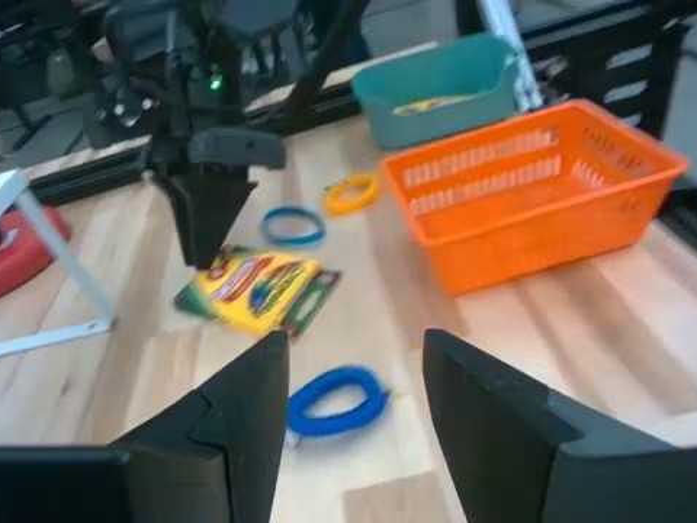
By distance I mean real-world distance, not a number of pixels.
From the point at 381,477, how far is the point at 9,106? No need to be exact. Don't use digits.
one hundred eighty-four inches
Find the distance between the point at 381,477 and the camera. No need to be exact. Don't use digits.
nine inches
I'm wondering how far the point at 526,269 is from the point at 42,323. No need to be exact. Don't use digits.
fifteen inches
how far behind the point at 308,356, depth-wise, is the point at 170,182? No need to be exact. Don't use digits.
two inches
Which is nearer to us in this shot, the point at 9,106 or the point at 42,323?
the point at 42,323
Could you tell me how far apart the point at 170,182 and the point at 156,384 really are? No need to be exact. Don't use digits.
six inches
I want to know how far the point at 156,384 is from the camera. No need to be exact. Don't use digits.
twelve inches
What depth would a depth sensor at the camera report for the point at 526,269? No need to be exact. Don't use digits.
twelve inches
